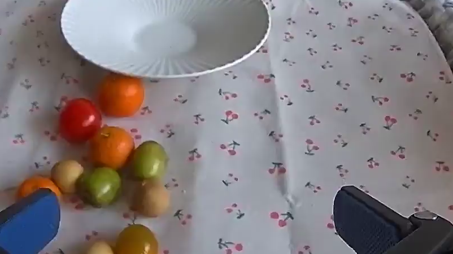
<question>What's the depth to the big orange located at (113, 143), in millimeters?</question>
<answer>Close to 319 mm.</answer>
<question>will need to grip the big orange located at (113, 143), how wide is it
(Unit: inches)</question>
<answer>Maybe 1.3 in.</answer>
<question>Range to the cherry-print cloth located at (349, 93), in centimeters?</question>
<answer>Somewhere near 40.6 cm.</answer>
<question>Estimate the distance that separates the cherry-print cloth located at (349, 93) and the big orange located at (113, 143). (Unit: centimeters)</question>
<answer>I'd say 23.7 cm.</answer>
